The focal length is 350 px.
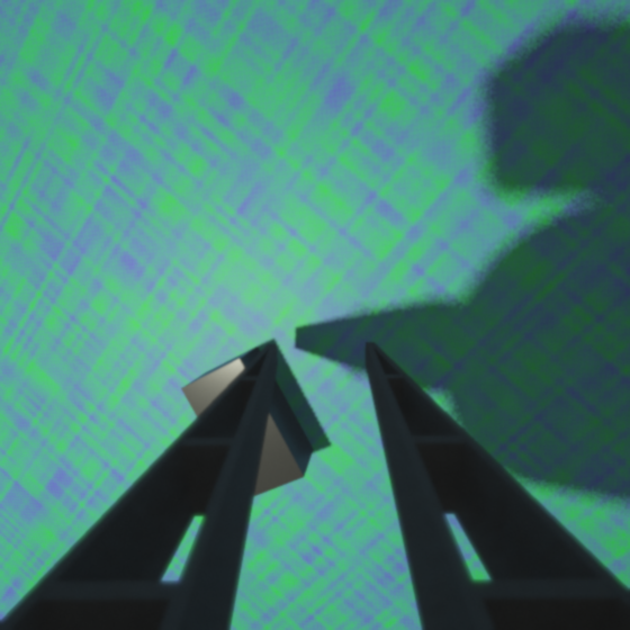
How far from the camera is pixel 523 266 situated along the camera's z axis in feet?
0.373

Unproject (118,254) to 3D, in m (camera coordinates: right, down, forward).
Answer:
(-0.079, -0.024, 0.140)

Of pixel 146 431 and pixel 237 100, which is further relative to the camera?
pixel 146 431

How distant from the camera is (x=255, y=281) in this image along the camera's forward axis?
131mm

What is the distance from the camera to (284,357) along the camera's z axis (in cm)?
13.4

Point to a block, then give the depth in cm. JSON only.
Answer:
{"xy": [282, 425], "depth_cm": 12.4}

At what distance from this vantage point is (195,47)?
0.121m

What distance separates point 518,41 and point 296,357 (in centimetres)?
12.3

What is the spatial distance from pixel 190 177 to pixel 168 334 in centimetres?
6.2

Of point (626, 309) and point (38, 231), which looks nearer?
point (626, 309)

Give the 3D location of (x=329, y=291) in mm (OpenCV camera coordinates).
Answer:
(5, -8, 127)

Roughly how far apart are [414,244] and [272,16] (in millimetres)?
89

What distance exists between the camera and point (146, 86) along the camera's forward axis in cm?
12.7

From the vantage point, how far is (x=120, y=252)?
139 millimetres

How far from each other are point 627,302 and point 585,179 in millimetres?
41

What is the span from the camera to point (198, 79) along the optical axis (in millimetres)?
123

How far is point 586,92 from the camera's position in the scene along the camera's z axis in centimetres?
10.3
